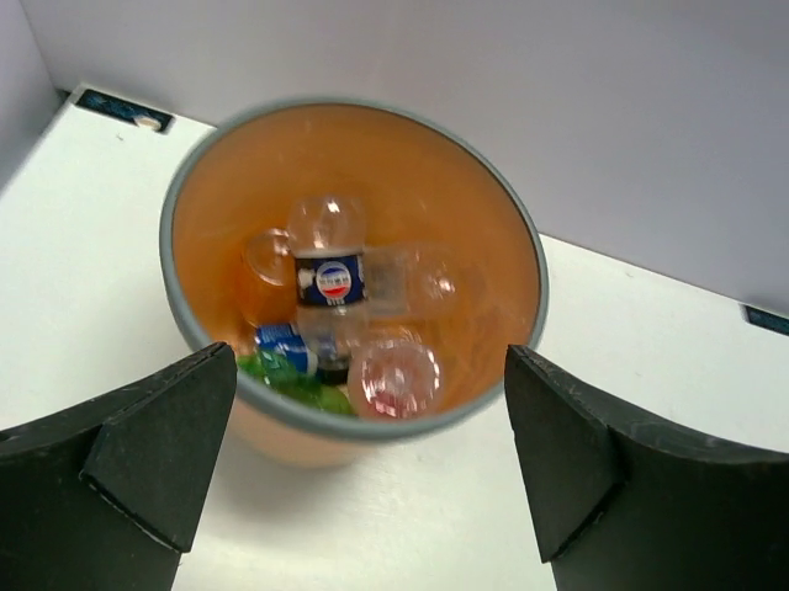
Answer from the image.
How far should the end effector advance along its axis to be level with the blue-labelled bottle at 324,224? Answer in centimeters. The blue-labelled bottle at 324,224: 20.1 centimetres.
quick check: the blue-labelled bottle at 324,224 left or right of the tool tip Looks like left.
